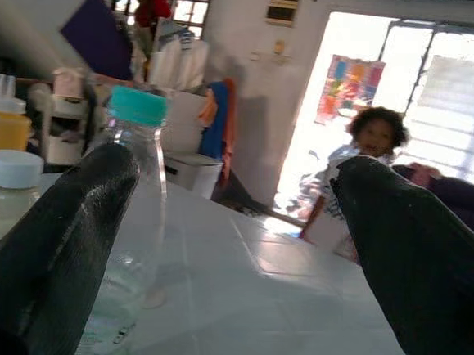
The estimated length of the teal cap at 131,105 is 28 mm.
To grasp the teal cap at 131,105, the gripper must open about 15 mm.
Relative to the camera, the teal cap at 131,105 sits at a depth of 160 mm.
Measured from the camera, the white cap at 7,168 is 236 mm away.
